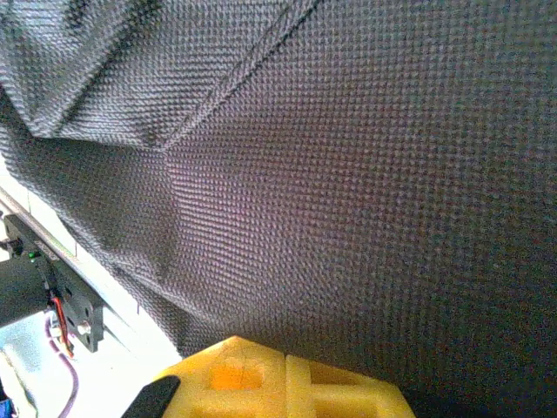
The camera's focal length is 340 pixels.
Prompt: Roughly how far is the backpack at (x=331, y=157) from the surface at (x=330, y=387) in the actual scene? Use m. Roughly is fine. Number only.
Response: 0.04

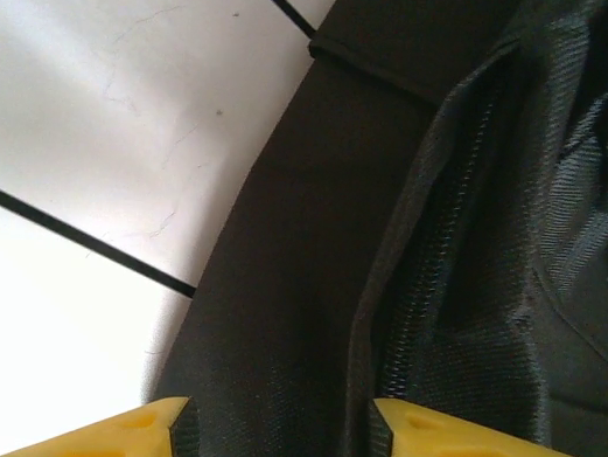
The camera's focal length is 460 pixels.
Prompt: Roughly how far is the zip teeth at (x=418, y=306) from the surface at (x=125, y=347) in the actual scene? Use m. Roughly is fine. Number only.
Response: 0.10

